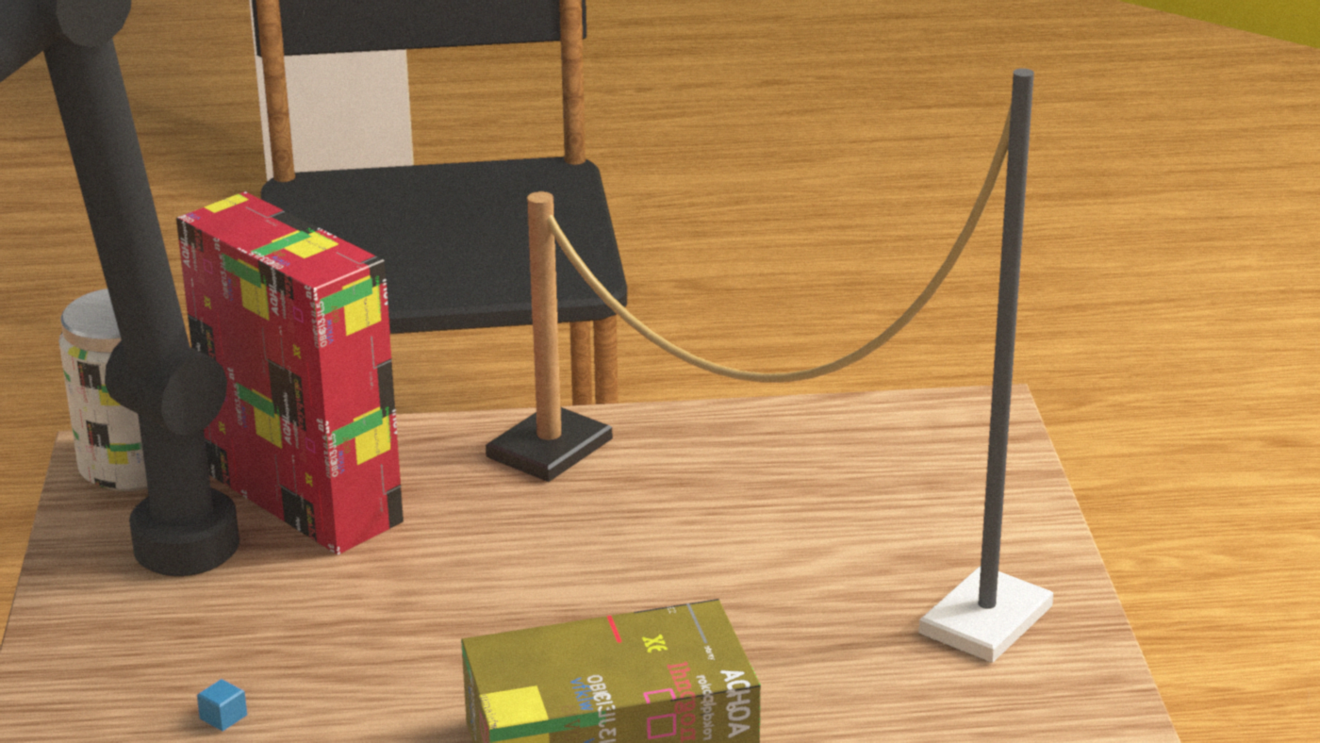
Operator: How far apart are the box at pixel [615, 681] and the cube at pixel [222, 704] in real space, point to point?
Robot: Approximately 0.27 metres
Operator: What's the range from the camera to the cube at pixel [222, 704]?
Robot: Approximately 1.59 metres
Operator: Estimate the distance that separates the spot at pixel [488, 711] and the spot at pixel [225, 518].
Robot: Approximately 0.35 metres
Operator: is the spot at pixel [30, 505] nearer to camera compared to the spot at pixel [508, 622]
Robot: No
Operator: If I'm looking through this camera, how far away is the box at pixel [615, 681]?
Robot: Approximately 1.53 metres
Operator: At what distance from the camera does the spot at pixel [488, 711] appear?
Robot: Approximately 1.50 metres
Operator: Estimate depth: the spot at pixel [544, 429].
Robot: Approximately 1.88 metres
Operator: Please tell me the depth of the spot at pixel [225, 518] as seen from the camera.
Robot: Approximately 1.76 metres
